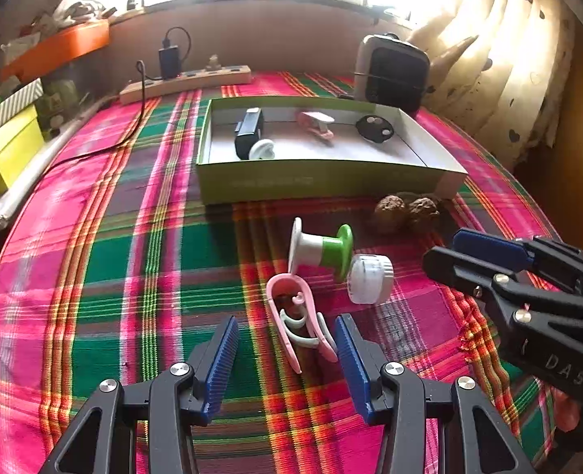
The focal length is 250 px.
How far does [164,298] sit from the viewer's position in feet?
0.421

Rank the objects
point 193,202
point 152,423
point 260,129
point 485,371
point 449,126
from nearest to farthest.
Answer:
1. point 152,423
2. point 485,371
3. point 193,202
4. point 260,129
5. point 449,126

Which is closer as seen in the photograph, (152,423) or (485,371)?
(152,423)

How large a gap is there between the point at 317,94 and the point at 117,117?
340 mm

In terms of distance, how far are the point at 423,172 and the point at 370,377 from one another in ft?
0.578

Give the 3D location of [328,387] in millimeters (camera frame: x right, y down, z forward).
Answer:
(18, 73, 106)

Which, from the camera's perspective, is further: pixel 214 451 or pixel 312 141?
pixel 312 141

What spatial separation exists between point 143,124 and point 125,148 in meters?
0.068

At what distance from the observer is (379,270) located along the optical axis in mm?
123

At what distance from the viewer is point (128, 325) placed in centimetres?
11.4

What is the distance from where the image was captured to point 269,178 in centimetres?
16.8

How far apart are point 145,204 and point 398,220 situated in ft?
0.621

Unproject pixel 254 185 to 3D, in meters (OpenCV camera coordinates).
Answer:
(-0.025, -0.036, 0.171)

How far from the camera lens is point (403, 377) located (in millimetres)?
67

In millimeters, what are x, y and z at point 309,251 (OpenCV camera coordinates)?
(9, 7, 125)

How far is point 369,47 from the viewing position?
27.9 cm

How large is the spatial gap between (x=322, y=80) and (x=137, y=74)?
1.488ft

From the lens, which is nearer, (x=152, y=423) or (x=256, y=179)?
(x=152, y=423)

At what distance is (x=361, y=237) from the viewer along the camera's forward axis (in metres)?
0.173

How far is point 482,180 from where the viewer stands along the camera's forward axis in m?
0.275

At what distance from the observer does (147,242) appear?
152 mm

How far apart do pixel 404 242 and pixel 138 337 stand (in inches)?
7.33

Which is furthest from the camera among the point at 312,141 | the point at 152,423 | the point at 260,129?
the point at 312,141
